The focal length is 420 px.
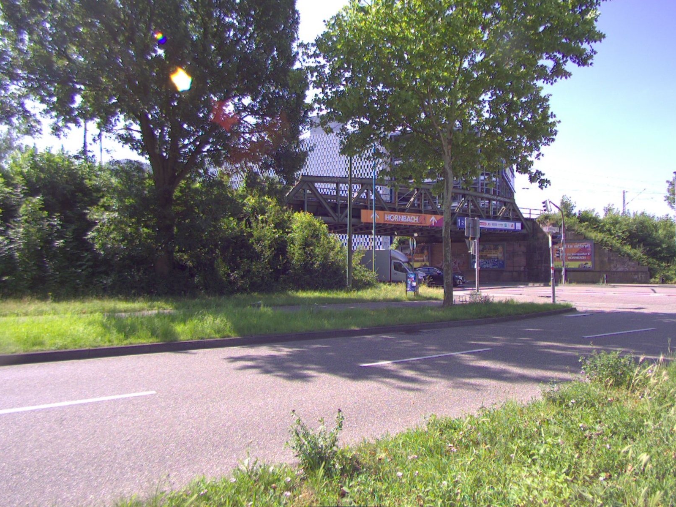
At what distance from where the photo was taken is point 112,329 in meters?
8.37

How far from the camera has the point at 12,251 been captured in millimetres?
17541

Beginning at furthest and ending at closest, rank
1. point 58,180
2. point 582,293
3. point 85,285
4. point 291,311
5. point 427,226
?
point 427,226 → point 582,293 → point 58,180 → point 85,285 → point 291,311

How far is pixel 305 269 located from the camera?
23.0m

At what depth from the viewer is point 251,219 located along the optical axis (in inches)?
990

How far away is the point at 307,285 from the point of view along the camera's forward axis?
22.5 metres

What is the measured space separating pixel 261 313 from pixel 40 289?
38.6ft

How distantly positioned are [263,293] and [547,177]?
13440 mm

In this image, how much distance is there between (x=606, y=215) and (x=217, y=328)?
47.5m

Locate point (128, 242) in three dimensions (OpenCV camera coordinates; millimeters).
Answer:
(-9663, -490, 19373)

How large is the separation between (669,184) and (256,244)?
50.1m

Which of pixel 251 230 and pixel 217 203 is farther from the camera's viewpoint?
pixel 251 230

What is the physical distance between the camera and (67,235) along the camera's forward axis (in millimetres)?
19546

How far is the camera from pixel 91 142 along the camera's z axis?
15.5 m

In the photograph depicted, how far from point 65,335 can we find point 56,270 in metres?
12.1

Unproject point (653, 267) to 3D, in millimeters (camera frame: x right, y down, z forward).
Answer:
(30730, 1273, 39957)

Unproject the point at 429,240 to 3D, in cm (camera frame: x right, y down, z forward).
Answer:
(1083, -150, 4909)

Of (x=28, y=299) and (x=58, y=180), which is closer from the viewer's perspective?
(x=28, y=299)

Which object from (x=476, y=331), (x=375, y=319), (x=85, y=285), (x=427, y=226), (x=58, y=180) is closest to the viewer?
(x=476, y=331)

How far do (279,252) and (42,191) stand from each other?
40.1 feet

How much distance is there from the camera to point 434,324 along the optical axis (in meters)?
11.3

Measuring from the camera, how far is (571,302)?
18204 millimetres

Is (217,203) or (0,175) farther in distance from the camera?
(0,175)
